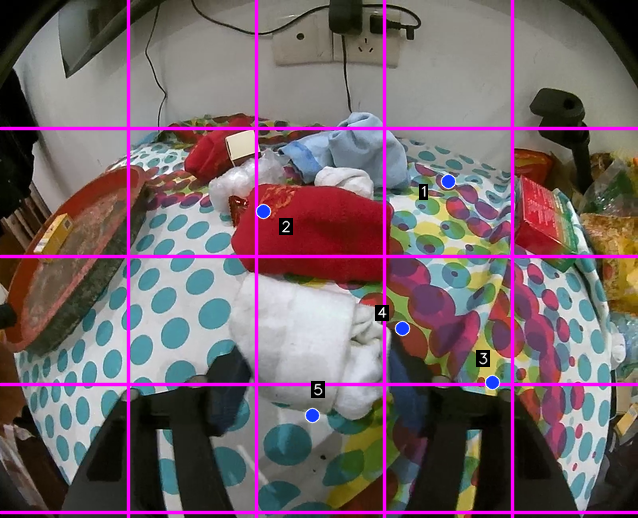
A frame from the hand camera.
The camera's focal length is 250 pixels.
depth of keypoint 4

around 14.2 cm

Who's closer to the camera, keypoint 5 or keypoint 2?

keypoint 5

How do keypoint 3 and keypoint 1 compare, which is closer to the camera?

keypoint 3

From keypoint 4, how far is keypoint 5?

around 7.5 cm

